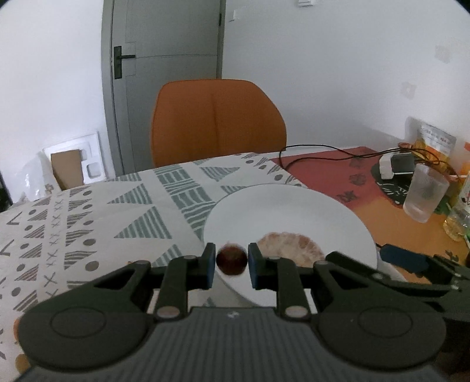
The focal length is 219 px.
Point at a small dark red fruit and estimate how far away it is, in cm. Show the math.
Pixel: (231, 262)
Edges: (231, 244), (231, 275)
Apparent span = 275 - 244 = 31 px
Real span ≈ 2.0 cm
Depth = focal length × real span / apparent span = 219 × 2.0 / 31 = 14.1 cm
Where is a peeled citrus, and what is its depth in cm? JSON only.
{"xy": [291, 245], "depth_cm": 24.2}
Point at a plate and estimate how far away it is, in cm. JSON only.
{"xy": [308, 206], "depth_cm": 30.2}
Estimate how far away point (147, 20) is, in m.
1.028
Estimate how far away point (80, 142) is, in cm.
122.4
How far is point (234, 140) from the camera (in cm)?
74.2
